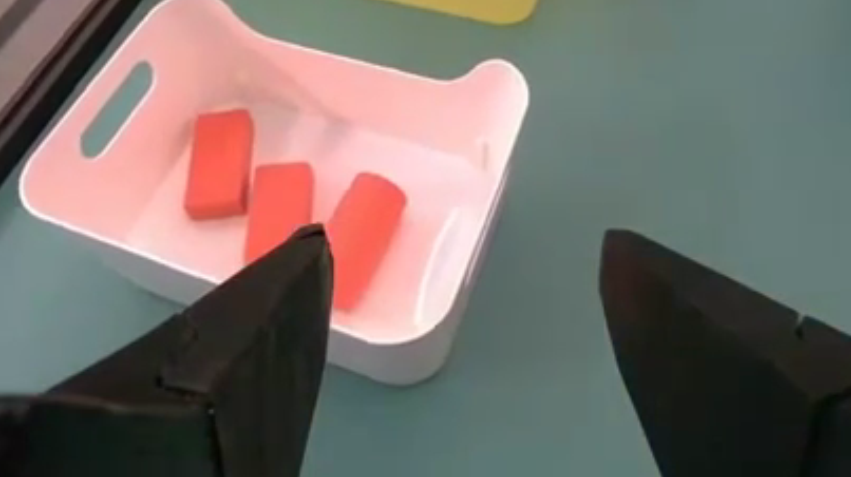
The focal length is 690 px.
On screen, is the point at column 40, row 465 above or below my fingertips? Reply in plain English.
In the picture, the point at column 40, row 465 is below the fingertips.
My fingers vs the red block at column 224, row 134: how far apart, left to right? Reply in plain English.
11.1 centimetres to the left.
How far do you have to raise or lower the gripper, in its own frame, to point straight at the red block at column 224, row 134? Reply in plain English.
It's 7.1 centimetres down.
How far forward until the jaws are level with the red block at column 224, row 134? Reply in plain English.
Approx. 25.5 centimetres.
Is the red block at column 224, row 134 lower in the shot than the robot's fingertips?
No.
